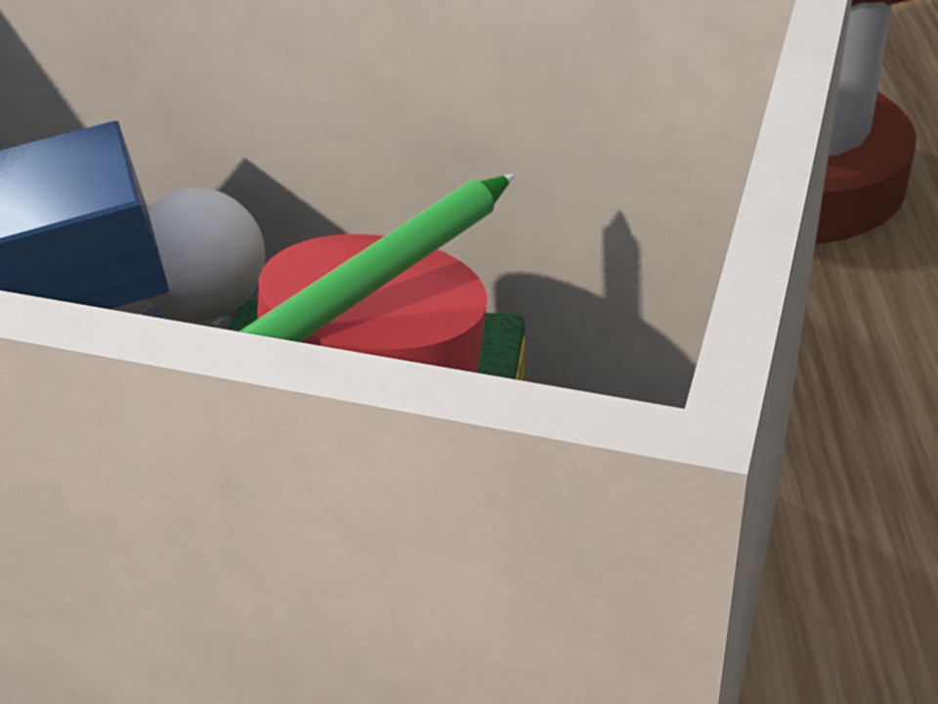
Question: How far away from the viewer does the spot at (139, 305) sit? A rough figure will do.
Answer: About 50 centimeters

Question: Given the spot at (422, 296) and the spot at (393, 184), return the one closer to the camera.
Answer: The spot at (422, 296)

Question: I'd like the distance from the camera to the ball at (205, 253). A rough figure will do.
Answer: About 40 centimeters

Question: quick q: the spot at (277, 245) under 100 centimeters from the cam? (Y/N)
Answer: Y

